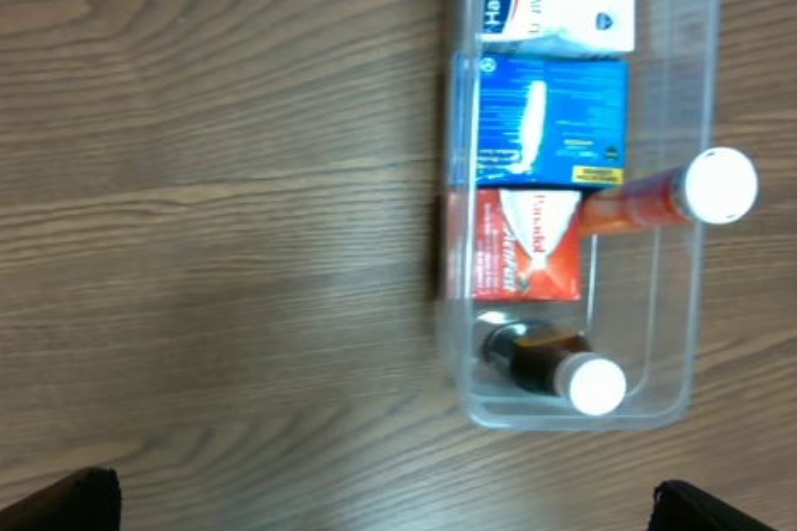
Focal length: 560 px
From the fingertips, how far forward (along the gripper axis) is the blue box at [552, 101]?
Around 297 mm forward.
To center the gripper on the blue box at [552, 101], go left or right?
My answer: right.
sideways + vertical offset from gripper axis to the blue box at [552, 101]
It's 107 mm right and 35 mm up.
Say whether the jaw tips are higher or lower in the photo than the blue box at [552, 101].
In the photo, the jaw tips appear lower than the blue box at [552, 101].
